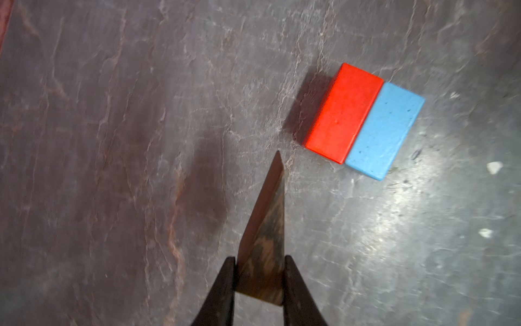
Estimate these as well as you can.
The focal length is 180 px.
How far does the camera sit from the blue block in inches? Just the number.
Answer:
4.8
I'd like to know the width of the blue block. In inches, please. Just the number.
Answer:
1.1
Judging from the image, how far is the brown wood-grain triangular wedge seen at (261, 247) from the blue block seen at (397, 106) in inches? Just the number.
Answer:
4.8
